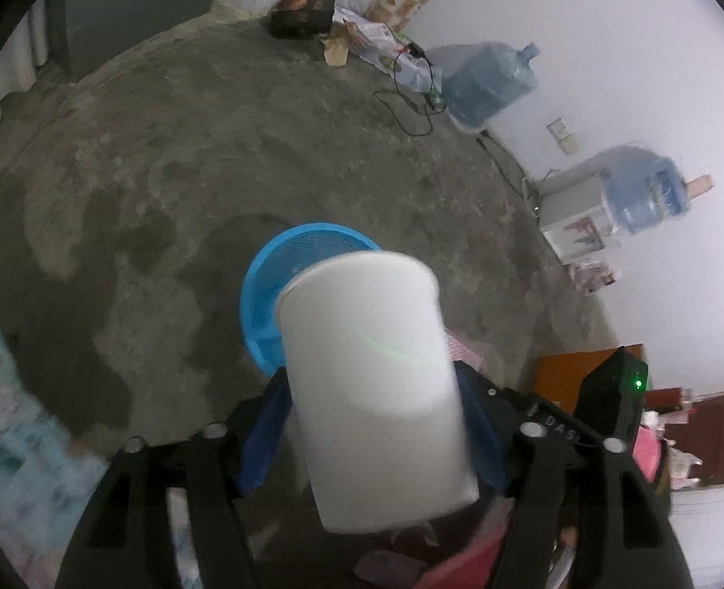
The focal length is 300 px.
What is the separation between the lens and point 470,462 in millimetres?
85

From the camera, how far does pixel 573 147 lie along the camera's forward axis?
999 mm

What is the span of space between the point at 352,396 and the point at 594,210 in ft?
4.42

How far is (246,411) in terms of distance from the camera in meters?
0.09

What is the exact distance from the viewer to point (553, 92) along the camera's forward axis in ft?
2.82

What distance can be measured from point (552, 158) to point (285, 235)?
1.36 m

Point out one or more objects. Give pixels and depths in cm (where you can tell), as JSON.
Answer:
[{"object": "white paper cup", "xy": [374, 387], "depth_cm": 8.8}, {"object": "blue mesh basket", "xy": [261, 299]}]

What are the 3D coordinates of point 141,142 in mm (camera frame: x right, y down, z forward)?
(-520, -354, 492)

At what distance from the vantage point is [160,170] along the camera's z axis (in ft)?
1.68

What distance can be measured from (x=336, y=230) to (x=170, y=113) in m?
0.58

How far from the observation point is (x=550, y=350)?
1.05 meters

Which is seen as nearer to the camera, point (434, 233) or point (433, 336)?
point (433, 336)

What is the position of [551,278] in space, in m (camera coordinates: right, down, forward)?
(0.855, -0.075, 1.160)

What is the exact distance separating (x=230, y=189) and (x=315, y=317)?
60.5 centimetres

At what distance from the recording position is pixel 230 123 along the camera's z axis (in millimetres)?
609

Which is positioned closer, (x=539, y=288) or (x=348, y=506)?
(x=348, y=506)

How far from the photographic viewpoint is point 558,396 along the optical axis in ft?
2.71

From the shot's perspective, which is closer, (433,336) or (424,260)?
(433,336)
